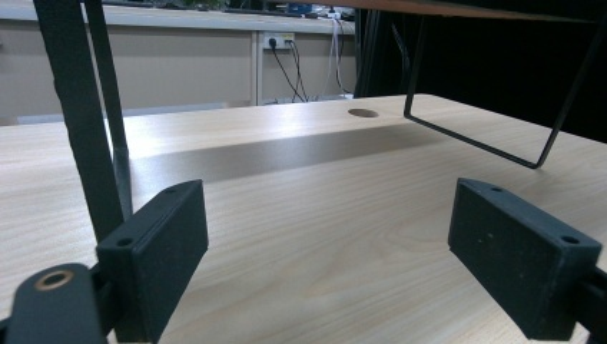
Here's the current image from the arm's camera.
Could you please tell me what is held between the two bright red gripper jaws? Nothing is held, and the jaws are black, not red.
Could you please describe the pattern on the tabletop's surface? The tabletop has a pale, wood-grain pattern with fine streaks.
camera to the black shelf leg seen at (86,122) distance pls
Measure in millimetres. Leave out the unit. 107
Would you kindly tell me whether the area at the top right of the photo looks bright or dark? Very dark, almost black.
